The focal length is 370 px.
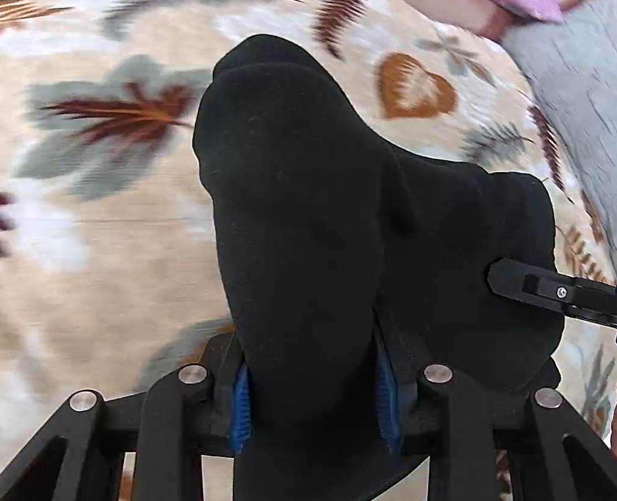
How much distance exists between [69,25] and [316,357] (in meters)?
0.354

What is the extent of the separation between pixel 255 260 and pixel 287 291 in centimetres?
1.1

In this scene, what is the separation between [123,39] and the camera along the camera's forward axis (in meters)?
0.264

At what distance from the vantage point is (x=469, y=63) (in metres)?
0.510

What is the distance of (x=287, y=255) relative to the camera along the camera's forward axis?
0.095 metres

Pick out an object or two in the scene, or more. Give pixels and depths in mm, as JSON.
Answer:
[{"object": "leaf-patterned blanket", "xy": [30, 173], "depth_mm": 190}, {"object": "black pants", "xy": [308, 203], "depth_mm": 96}]

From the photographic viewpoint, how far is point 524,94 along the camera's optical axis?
54.5 centimetres

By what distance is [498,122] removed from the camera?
0.454 m

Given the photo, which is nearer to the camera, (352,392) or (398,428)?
(398,428)

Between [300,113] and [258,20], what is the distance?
1.077ft

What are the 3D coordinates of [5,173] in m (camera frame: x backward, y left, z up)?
(-0.180, 0.199, 0.043)

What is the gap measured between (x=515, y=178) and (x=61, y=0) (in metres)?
0.428

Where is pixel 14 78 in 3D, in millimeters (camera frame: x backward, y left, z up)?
(-204, 238, 128)

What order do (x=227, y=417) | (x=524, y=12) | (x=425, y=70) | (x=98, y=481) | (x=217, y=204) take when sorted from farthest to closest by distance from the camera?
(x=524, y=12), (x=425, y=70), (x=217, y=204), (x=227, y=417), (x=98, y=481)

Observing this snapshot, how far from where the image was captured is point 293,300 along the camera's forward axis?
9.6cm

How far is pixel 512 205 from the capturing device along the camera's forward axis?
17.4cm

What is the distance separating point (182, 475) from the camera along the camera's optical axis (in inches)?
2.17

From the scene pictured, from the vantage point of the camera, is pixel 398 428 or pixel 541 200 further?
pixel 541 200
